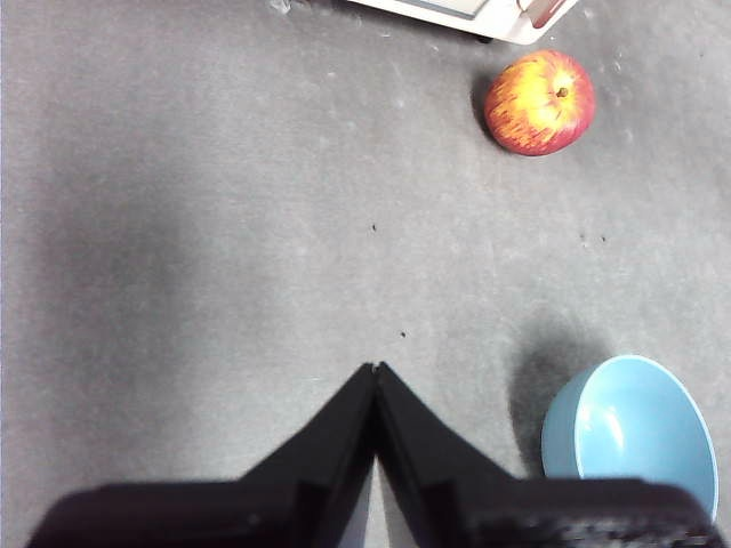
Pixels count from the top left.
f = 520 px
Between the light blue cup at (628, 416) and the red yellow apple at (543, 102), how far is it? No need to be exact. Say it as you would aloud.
two hundred thirty millimetres
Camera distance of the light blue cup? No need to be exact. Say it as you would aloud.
three hundred sixty-five millimetres
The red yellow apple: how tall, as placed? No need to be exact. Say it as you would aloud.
sixty-six millimetres
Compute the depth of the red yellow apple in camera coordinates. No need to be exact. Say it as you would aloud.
three hundred seventy-four millimetres
